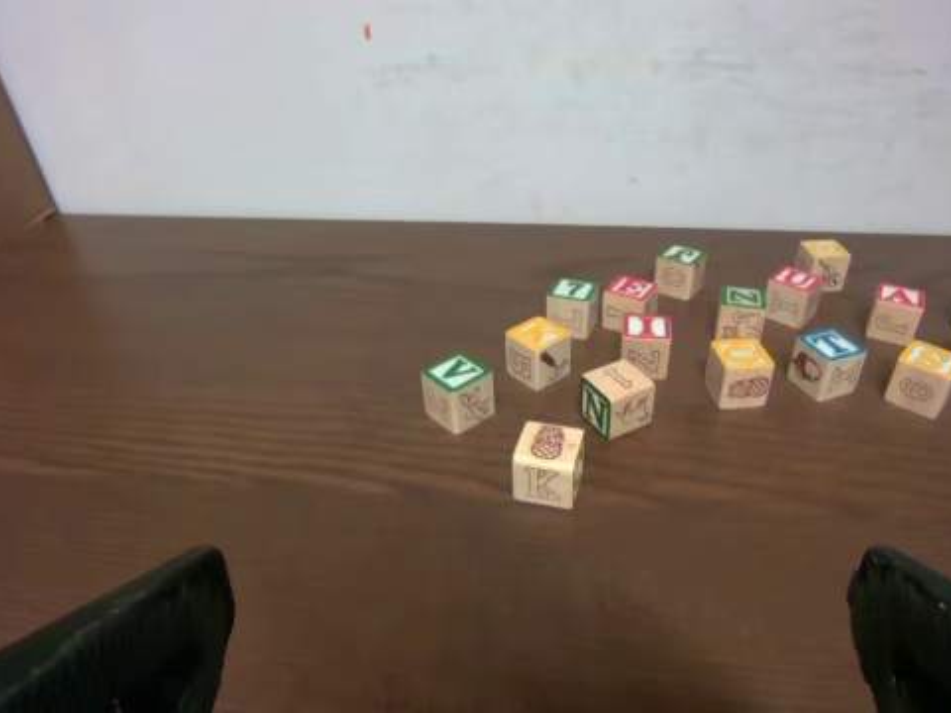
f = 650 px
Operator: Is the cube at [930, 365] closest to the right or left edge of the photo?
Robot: right
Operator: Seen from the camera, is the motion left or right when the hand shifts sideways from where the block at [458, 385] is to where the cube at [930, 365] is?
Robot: right
